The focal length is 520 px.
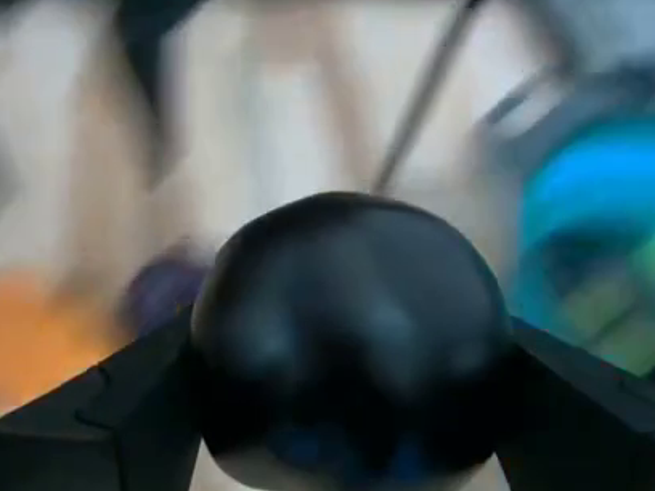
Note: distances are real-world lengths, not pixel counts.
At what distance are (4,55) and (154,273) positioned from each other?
0.238m

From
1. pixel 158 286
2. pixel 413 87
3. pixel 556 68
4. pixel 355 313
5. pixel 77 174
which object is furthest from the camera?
pixel 556 68

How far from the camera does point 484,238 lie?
31.2 centimetres

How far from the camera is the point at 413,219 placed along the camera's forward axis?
81 mm

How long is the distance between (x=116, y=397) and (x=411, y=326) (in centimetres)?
3.9

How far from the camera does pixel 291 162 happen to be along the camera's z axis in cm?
35.1

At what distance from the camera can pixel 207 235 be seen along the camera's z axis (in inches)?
12.19

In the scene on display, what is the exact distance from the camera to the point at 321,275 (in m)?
0.072

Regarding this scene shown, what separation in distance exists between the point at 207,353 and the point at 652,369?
0.236 m

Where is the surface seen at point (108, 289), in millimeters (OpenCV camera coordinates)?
(-120, 24, 280)

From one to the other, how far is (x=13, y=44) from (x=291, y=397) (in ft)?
1.301

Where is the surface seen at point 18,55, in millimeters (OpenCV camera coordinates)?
(-219, -135, 351)

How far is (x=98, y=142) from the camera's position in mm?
328

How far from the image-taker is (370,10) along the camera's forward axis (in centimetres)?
45.5

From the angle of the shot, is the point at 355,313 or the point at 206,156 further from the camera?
the point at 206,156

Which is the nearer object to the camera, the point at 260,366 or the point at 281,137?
the point at 260,366

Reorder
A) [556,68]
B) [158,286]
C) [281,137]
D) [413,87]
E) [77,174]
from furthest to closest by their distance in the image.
[556,68] > [413,87] > [281,137] > [77,174] > [158,286]

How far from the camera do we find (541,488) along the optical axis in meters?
0.080

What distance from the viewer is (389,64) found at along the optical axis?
423 mm

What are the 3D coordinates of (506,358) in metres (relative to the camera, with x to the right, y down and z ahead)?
(0.027, 0.017, 0.081)

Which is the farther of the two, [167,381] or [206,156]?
[206,156]

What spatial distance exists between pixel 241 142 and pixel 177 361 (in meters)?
0.290

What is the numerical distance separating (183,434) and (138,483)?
0.056ft
